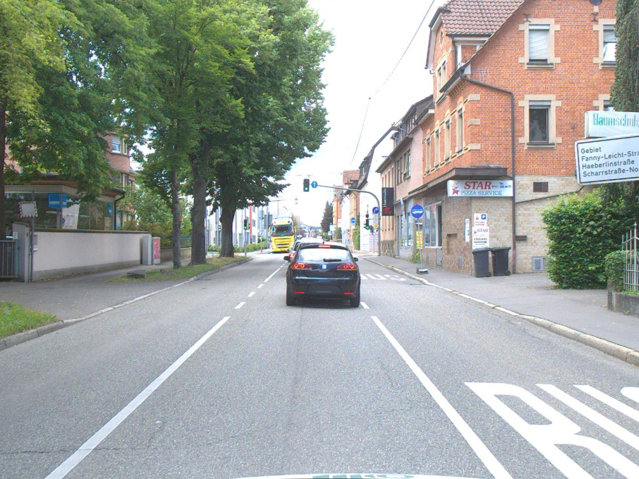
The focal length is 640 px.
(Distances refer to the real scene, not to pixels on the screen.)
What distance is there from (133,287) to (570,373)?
15.9m

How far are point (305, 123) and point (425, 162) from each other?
43.2ft

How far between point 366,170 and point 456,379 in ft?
222

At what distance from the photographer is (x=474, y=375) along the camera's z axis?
7.43m

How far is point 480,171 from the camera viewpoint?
2448 centimetres

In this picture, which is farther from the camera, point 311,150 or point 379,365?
point 311,150

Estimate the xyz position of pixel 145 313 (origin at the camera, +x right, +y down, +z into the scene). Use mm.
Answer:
(-3750, 1530, 14015)

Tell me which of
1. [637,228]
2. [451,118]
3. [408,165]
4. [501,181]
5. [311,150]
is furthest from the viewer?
[311,150]

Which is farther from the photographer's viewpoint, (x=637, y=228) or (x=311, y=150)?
(x=311, y=150)

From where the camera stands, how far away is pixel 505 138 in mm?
25284

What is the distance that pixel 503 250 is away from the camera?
2431cm

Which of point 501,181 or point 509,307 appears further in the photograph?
point 501,181

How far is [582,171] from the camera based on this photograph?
11389mm

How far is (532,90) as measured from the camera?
997 inches

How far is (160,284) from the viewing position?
22.3 meters

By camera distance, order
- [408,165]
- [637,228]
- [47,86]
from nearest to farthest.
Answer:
[637,228] → [47,86] → [408,165]

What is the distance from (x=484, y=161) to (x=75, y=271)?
56.0ft

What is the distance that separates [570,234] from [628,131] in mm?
5586

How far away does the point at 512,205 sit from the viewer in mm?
25257

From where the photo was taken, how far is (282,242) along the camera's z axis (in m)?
70.8

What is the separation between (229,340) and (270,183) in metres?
35.8

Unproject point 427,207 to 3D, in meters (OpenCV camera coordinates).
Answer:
(5.85, -1.65, 34.90)

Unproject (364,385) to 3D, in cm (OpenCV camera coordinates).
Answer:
(46, 145, 671)
